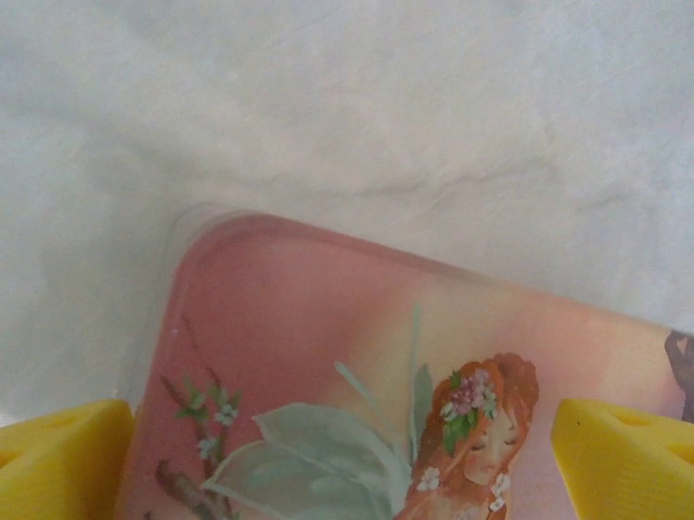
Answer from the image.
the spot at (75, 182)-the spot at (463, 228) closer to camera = The spot at (75, 182).
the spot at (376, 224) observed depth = 17 cm.
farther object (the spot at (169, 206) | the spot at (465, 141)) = The spot at (465, 141).
